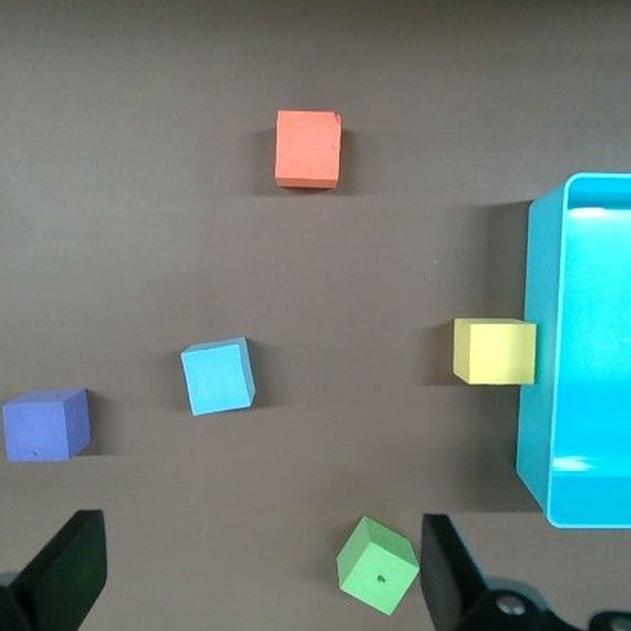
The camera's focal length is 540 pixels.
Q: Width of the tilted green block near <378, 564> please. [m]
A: ~0.082 meters.
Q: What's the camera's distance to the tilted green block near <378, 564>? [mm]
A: ~544 millimeters.
